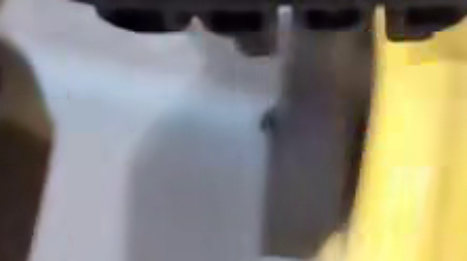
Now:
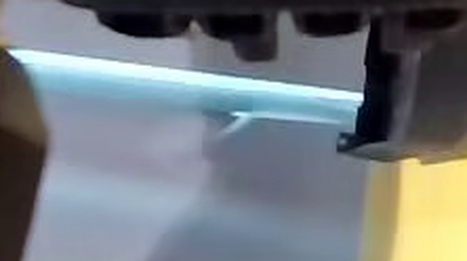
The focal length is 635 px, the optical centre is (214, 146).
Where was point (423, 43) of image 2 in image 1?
on the gripper
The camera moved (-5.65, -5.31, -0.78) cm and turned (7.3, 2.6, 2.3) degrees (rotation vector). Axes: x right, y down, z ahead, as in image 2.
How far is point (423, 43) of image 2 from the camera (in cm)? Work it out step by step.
Match in image 1: it moves with the camera, so can't triangulate
Depth by eye ~ 9.3 cm
